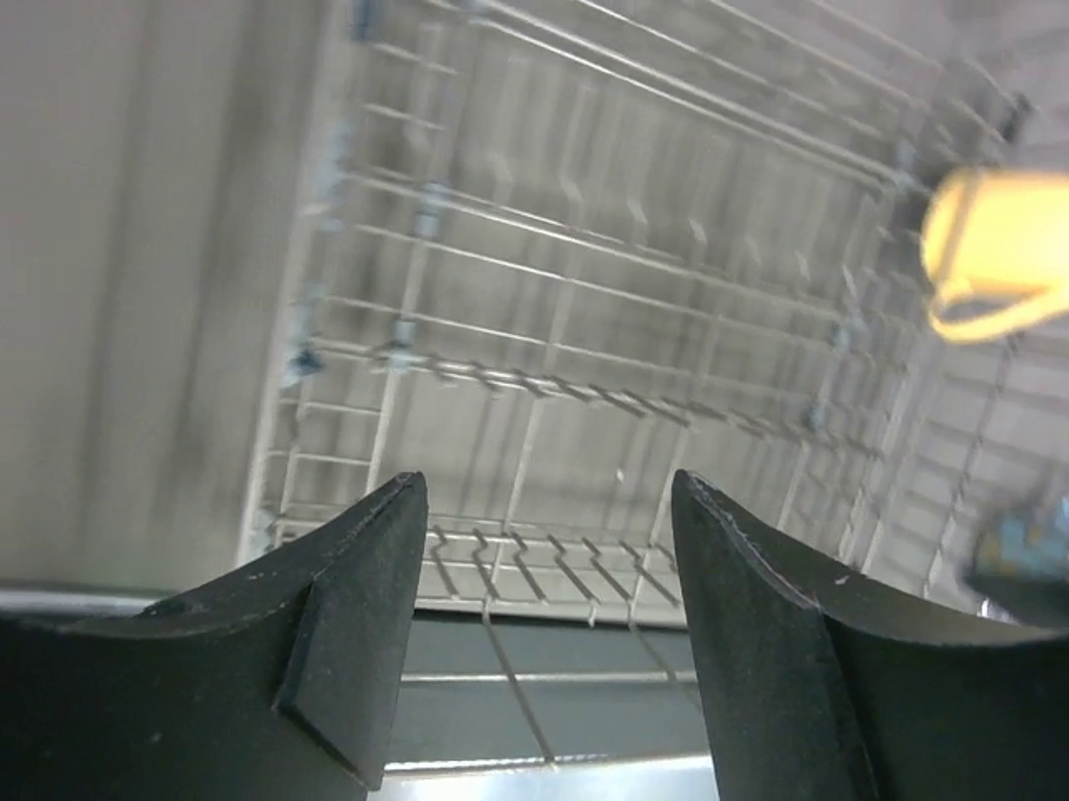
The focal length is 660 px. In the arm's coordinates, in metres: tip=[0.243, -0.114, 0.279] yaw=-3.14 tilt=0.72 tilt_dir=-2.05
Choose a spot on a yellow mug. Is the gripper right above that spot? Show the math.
Yellow mug: pixel (999, 224)
Where the gripper would land: (385, 331)
Offset right in the picture ≈ 0.373 m
Offset up in the picture ≈ 0.060 m
Picture right, in the arm's axes = (cos(yaw), sin(yaw)) = (cos(-3.14), sin(-3.14)) = (-1.000, -0.002)
Picture up, in the arm's axes = (-sin(yaw), cos(yaw)) = (0.002, -1.000)
Move = offset right * picture right + offset up * picture up = 0.373 * (-1.000, -0.002) + 0.060 * (0.002, -1.000) = (-0.373, -0.061) m
Target = tip + move = (0.243, -0.114) + (-0.373, -0.061) = (-0.130, -0.175) m
Length of the move = sqrt((-0.373)^2 + (-0.061)^2) = 0.378 m
Lined up (within 0.02 m)? 0.378 >= 0.02, so no
